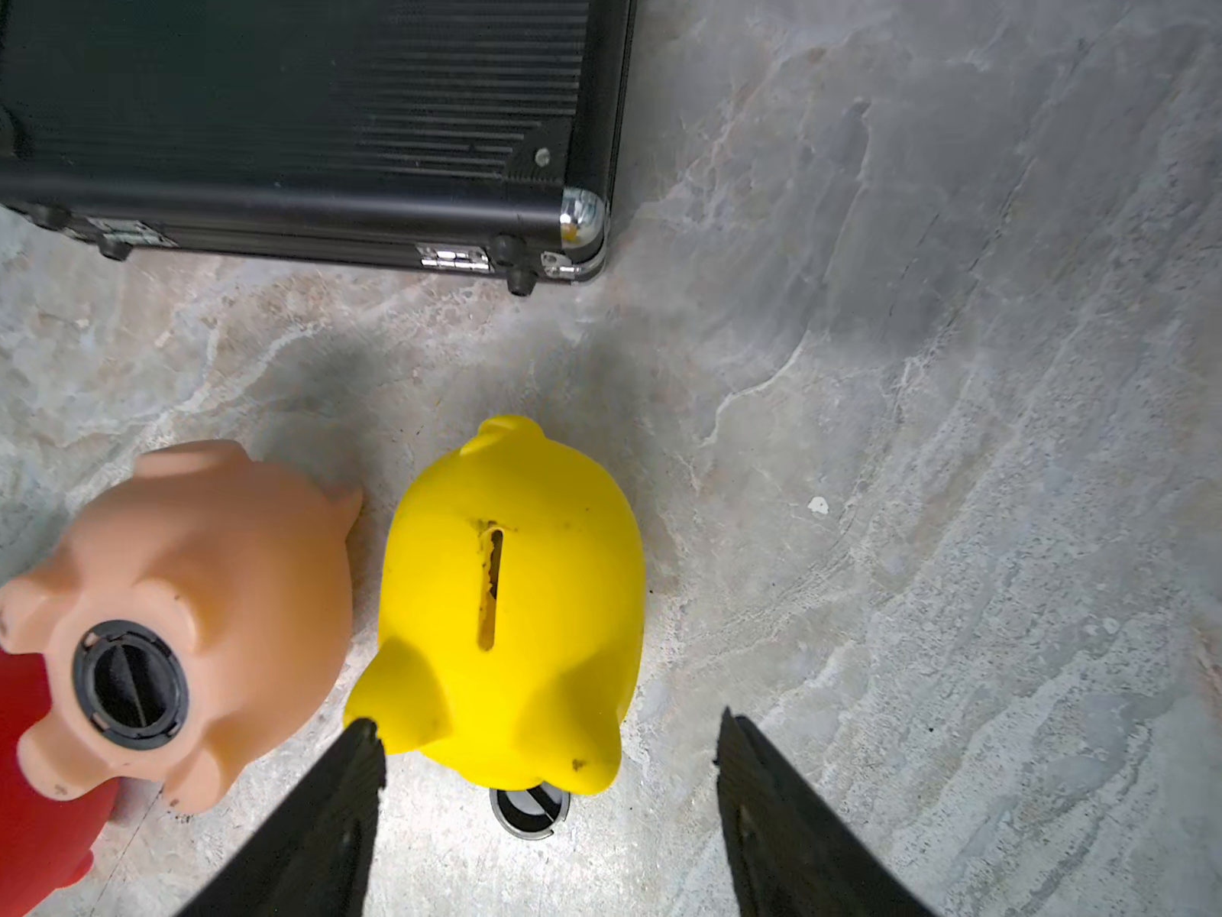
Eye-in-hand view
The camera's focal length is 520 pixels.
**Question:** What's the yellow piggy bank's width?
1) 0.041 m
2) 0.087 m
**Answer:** 2) 0.087 m

